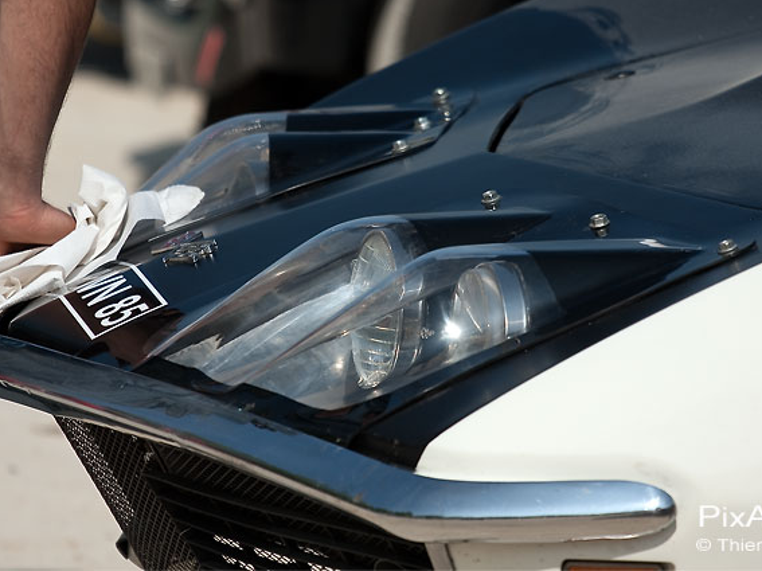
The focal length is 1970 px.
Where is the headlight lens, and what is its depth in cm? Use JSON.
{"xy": [363, 315], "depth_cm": 178.1}
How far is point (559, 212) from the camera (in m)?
1.868
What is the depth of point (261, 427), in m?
1.716
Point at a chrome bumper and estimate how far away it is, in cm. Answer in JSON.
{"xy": [312, 458], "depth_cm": 167.9}
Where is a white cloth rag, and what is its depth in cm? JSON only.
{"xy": [67, 251], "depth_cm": 204.2}
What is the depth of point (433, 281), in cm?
177.2
